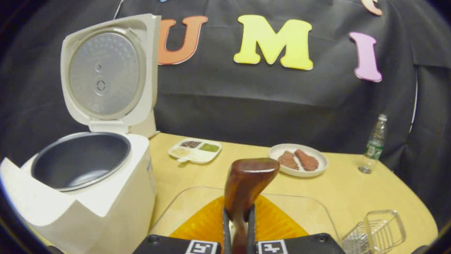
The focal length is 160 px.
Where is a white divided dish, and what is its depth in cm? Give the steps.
Position in the image: (194, 150)
Edge pixels: (169, 149), (219, 153)
Apparent span = √((219 − 169)² + (153 − 149)²) = 50 px
Real span ≈ 17.8 cm
Depth = focal length × real span ÷ apparent span = 160 × 17.8 ÷ 50 = 57.0 cm
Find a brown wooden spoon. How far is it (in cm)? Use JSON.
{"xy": [248, 180], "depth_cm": 8.9}
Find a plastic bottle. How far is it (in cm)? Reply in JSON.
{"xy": [375, 143], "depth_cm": 40.1}
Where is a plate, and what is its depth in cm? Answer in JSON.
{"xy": [316, 168], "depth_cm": 47.9}
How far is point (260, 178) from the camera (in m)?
0.089
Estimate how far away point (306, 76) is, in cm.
64.5
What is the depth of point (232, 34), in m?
0.627
